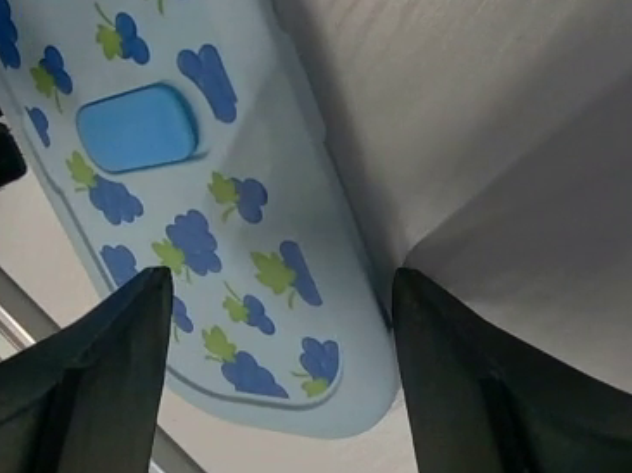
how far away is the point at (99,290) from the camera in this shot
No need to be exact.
About 21 cm
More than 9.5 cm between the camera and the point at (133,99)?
Yes
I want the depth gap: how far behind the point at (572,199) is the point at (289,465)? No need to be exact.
About 10 cm
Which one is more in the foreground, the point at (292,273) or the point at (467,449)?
The point at (467,449)
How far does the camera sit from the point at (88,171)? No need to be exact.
About 18 cm
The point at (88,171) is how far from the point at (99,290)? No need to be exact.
About 5 cm
